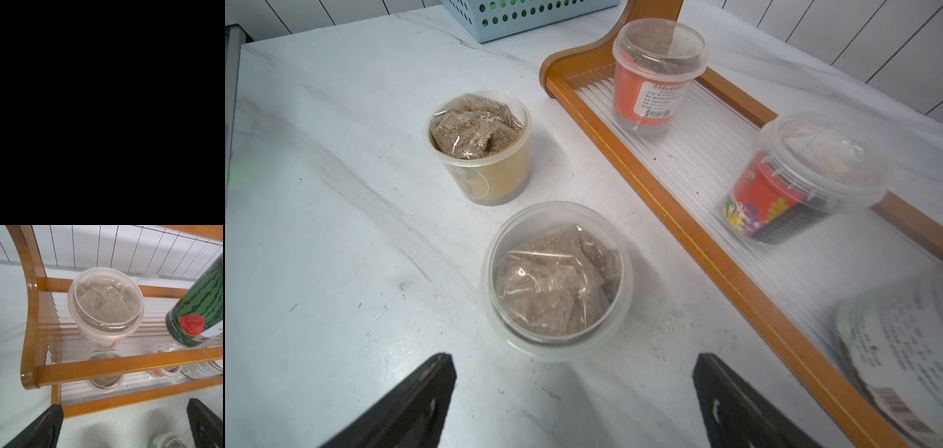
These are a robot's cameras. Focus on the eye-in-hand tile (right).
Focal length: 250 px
The distance from the camera to the yellow-label cup near (479, 148) is 0.180 meters.
From the lens, the spot at pixel (671, 151) is about 0.267 meters away.
The spot at pixel (450, 370) has a depth from the camera of 0.090 meters.
